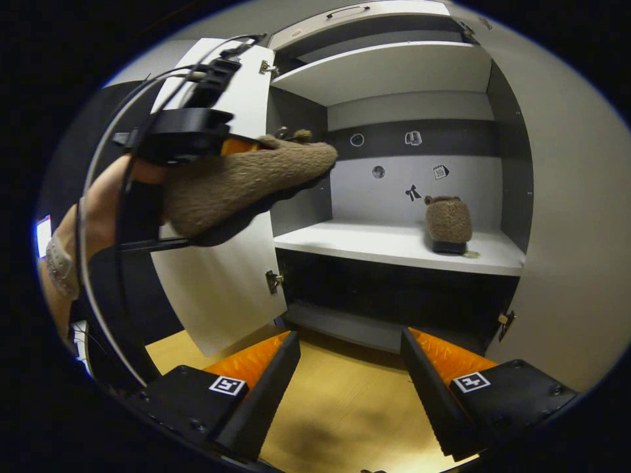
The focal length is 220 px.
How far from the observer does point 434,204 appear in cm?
27.1

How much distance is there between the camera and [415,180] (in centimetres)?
48.6

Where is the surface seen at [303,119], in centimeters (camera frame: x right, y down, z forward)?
(-4.8, -36.8, 50.4)

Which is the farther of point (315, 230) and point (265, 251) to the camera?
point (315, 230)

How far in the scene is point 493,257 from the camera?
0.736ft

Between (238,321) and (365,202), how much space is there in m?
0.487

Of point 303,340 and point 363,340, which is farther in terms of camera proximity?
point 303,340

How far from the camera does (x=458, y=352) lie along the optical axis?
8.0 cm

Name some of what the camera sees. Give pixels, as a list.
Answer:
- carried slipper (241,184)

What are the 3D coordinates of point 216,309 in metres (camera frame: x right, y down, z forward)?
(-0.194, 0.153, 0.346)

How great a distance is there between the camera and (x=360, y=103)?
508mm

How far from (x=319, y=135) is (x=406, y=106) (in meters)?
0.276

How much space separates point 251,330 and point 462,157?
68.1cm

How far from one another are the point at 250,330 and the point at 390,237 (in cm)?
37.7

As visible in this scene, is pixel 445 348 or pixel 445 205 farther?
pixel 445 205

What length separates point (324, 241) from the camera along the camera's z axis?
41.2 centimetres

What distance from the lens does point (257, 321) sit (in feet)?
1.384

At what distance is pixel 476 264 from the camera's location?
218mm
